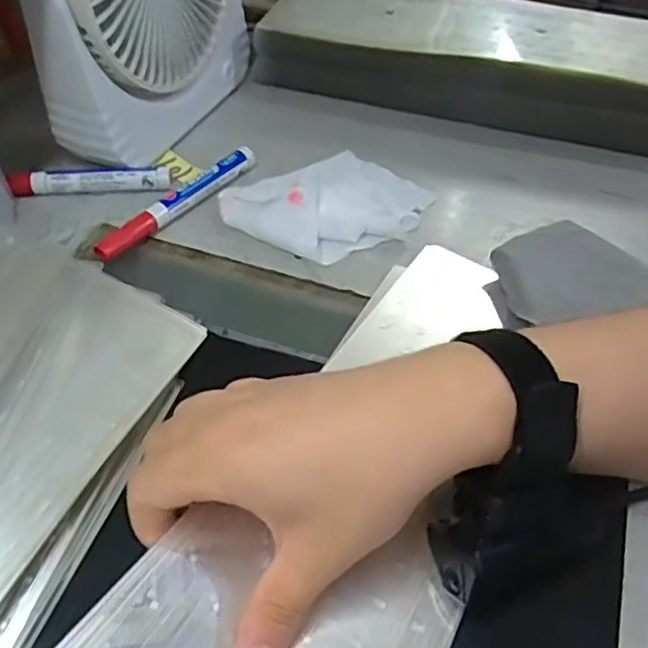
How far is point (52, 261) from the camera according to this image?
34.8 centimetres

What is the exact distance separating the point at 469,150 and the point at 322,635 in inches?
15.00

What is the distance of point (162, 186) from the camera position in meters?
0.474

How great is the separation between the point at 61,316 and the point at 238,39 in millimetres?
335

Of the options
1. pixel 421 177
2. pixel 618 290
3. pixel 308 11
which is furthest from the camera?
pixel 308 11

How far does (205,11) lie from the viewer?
0.503 metres

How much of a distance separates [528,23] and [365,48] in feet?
0.450

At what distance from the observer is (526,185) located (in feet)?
1.574

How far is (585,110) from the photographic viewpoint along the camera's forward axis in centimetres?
49.3

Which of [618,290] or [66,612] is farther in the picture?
[618,290]

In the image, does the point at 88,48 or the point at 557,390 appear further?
the point at 88,48

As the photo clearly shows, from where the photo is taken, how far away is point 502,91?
505 millimetres

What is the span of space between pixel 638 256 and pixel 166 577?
0.346 metres

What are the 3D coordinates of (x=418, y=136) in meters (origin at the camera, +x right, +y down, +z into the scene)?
(0.077, -0.152, 0.528)

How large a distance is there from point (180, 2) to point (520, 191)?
285 millimetres

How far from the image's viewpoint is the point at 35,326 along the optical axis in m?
0.319

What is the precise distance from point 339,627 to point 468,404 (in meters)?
0.108

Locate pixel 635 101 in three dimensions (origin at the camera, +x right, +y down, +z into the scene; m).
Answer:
(0.227, -0.162, 0.474)

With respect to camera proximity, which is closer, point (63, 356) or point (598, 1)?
point (63, 356)

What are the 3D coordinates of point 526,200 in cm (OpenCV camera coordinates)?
(14.6, -8.9, 46.7)

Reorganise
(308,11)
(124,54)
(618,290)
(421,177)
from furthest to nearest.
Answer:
(308,11), (421,177), (124,54), (618,290)

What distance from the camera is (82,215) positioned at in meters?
0.470

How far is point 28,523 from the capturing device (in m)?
0.272
